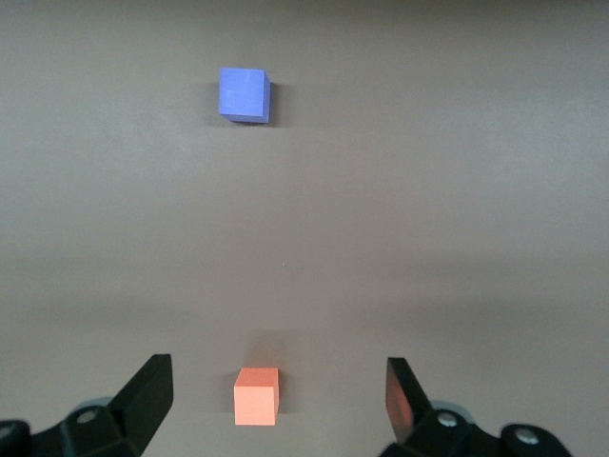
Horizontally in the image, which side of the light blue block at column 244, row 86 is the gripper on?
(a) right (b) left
a

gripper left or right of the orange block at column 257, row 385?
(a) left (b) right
b

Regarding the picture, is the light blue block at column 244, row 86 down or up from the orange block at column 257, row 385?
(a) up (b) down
a

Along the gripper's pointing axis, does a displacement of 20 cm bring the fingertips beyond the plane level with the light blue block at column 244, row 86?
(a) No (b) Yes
a

